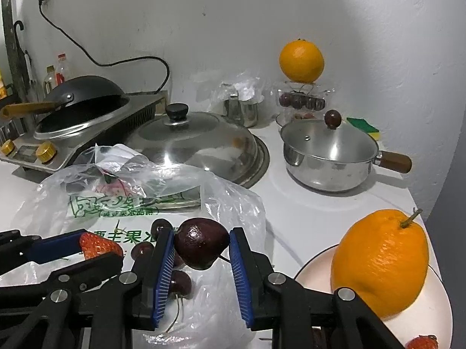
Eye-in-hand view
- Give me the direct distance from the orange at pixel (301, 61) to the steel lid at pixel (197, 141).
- around 10.0 inches
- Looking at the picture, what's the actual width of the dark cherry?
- around 1.0 inches
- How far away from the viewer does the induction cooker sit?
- around 17.1 inches
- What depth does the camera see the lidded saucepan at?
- around 10.9 inches
